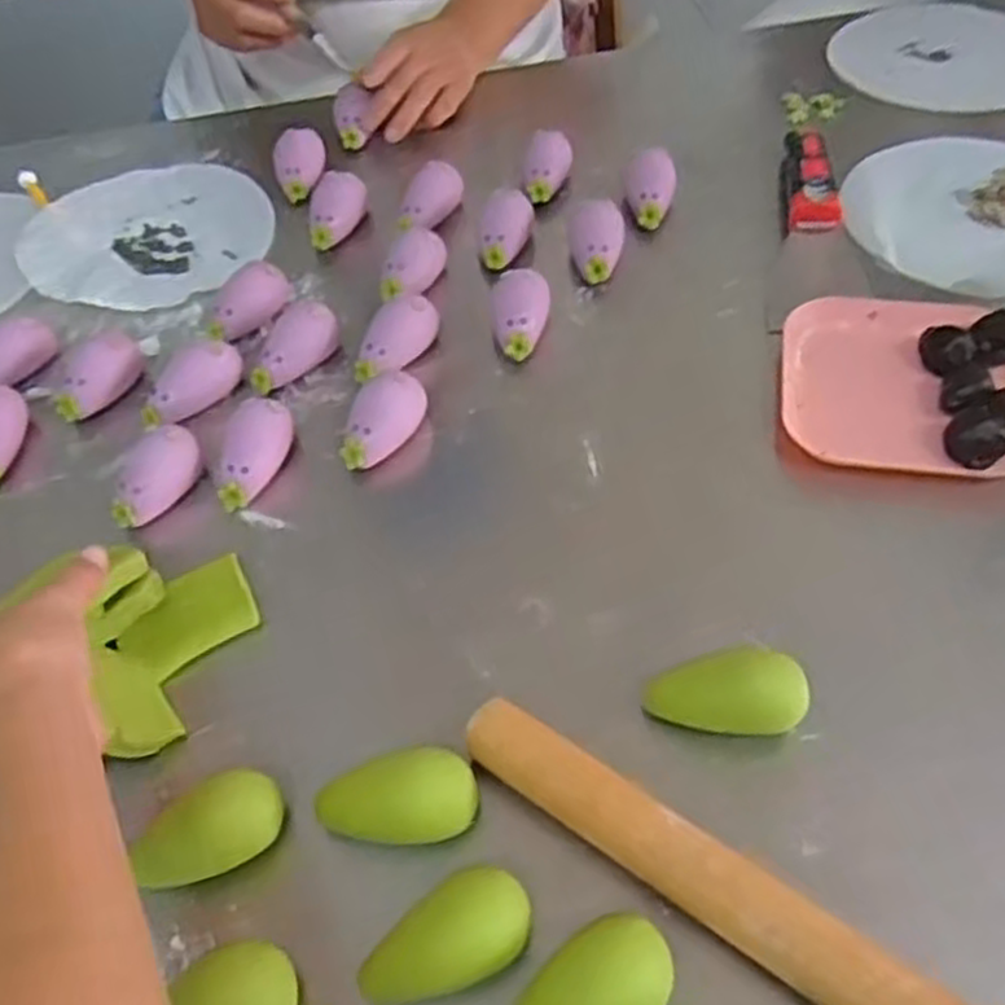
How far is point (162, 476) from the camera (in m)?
0.559
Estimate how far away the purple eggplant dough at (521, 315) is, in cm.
64.8
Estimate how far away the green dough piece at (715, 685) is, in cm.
44.8
